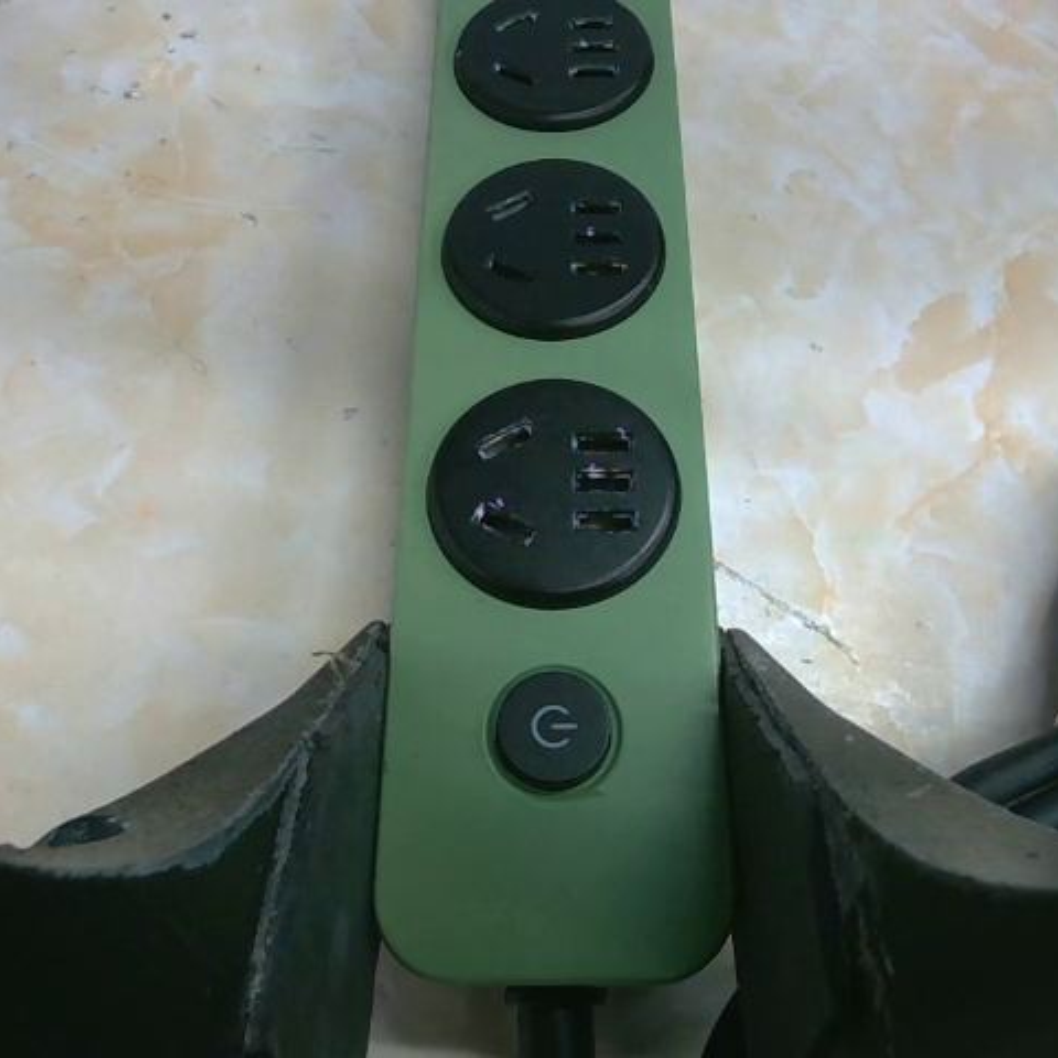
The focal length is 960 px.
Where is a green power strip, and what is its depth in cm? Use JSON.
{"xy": [552, 882], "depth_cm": 11.6}
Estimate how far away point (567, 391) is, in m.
0.14
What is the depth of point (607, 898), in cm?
11.6
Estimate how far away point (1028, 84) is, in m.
0.23
